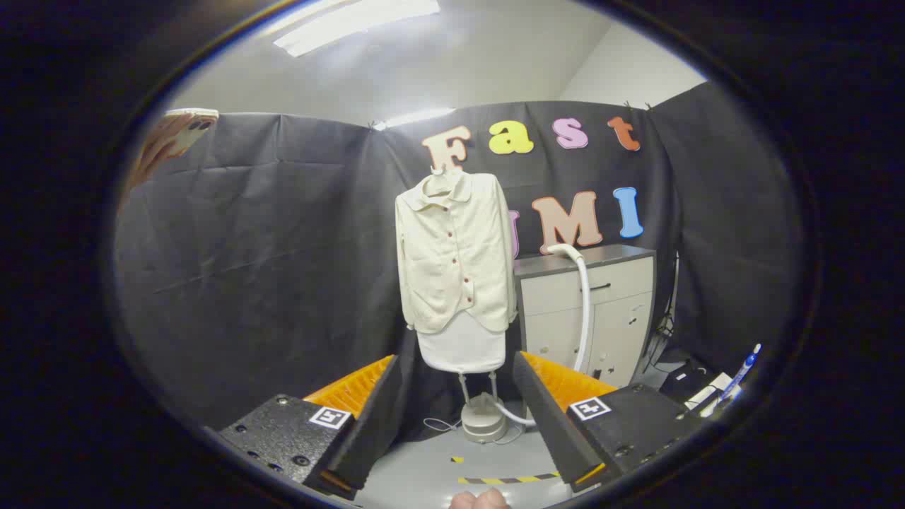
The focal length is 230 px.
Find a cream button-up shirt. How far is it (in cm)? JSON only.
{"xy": [454, 228], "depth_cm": 78.8}
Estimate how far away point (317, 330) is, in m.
0.70
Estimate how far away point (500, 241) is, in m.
0.75
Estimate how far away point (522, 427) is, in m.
0.91
